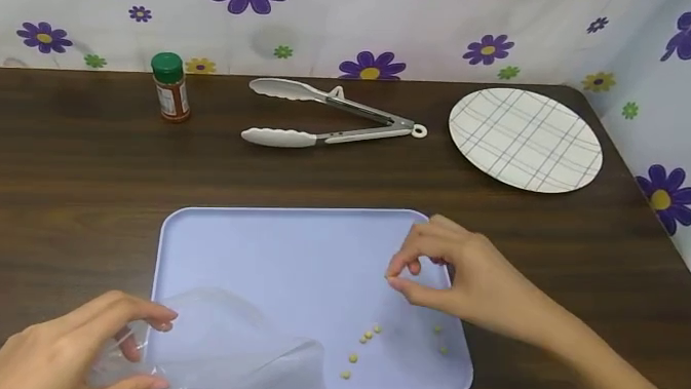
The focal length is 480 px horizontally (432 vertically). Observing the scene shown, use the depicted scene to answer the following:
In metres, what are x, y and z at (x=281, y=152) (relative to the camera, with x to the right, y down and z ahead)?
(-0.082, -0.060, 0.602)

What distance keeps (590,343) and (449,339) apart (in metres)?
0.159

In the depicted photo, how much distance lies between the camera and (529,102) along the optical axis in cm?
72.9

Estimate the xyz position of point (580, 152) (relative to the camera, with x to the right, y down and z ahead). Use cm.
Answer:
(30.6, -6.3, 67.8)

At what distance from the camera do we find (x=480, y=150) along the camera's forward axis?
2.147 feet

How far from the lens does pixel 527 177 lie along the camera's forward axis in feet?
2.102

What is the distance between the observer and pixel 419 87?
710 millimetres

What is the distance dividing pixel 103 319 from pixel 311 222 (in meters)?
0.275

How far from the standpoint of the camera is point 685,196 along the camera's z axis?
631mm

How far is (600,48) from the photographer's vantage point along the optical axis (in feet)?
2.366

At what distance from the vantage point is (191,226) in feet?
1.604

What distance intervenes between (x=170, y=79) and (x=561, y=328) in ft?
1.556

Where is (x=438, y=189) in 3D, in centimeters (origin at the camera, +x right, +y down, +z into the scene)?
(11.2, -0.7, 61.0)

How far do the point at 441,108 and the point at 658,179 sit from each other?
0.285m

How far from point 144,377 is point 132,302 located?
52mm

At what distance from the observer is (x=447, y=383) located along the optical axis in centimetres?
45.9

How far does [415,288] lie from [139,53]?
0.500 metres

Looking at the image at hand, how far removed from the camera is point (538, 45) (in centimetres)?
69.7
